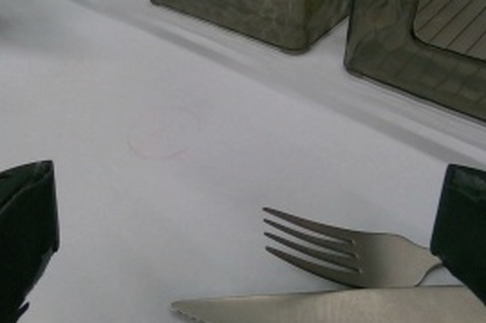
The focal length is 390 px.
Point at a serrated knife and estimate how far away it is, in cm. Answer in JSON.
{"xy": [416, 320], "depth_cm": 12.8}
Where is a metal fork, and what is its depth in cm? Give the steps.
Location: (374, 258)
Edge pixels: (271, 239), (428, 271)
Size in the image = sqrt((428 - 271)^2 + (271 - 239)^2) = 160 px
True size: about 5.7 cm
Distance from the camera = focal length * true size / size in the image = 390 * 5.7 / 160 = 13.9 cm
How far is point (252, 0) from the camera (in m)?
0.236
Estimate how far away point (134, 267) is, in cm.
16.1
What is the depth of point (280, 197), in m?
0.172
